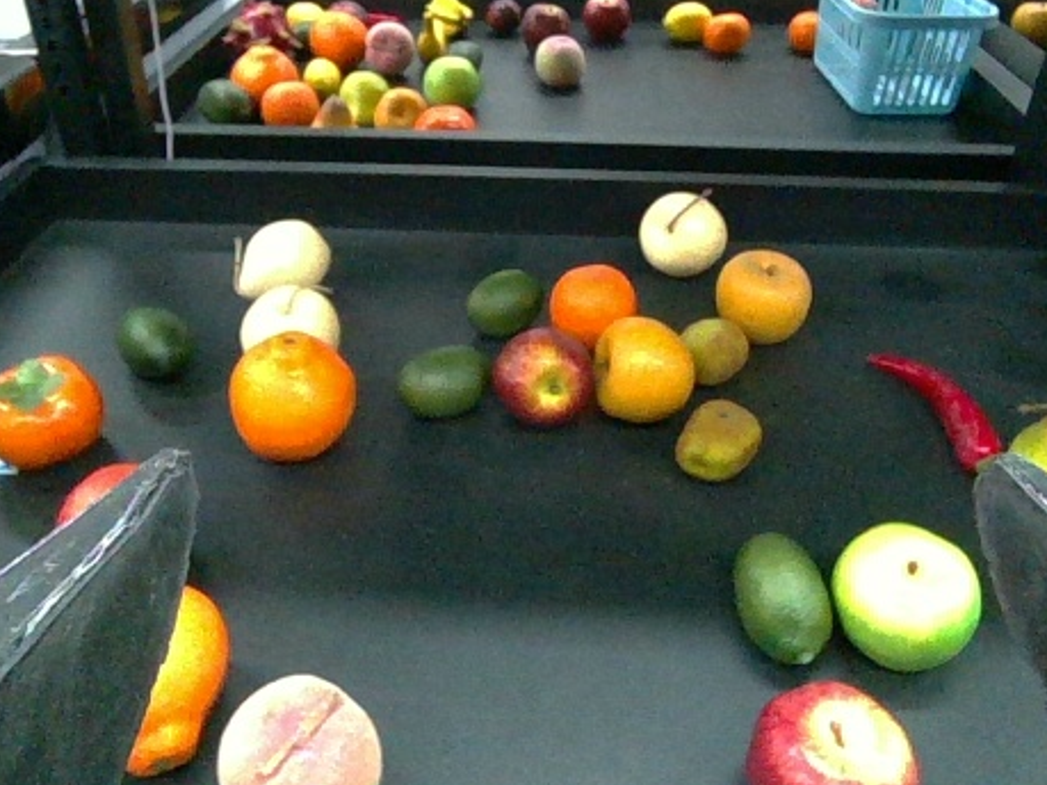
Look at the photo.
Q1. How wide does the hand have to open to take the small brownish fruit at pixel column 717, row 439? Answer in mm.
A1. Close to 58mm.

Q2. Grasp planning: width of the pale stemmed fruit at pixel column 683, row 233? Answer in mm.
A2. Approximately 90mm.

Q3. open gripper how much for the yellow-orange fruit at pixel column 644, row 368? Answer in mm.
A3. About 80mm, judging by the image.

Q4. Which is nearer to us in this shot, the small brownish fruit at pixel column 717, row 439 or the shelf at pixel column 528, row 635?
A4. the shelf

